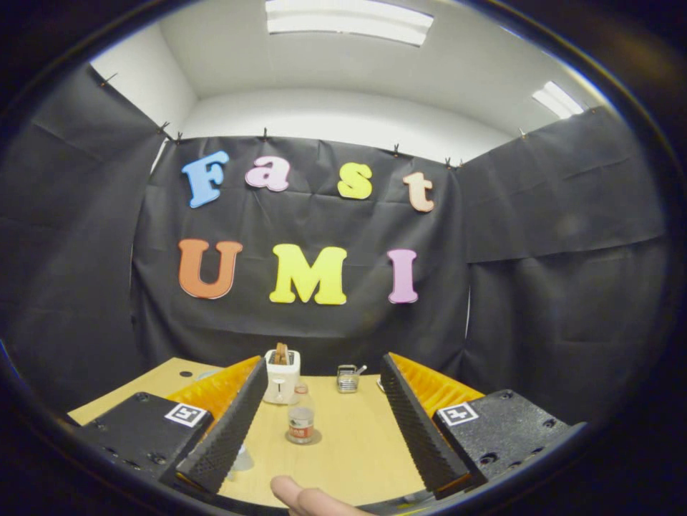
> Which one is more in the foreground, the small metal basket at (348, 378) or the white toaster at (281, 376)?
white toaster
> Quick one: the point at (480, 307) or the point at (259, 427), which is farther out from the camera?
point at (480, 307)
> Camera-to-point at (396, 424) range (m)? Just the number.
0.509
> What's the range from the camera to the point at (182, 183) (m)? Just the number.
1.015
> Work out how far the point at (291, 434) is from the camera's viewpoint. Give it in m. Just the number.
0.396
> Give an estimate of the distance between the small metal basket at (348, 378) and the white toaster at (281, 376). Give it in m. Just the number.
0.274
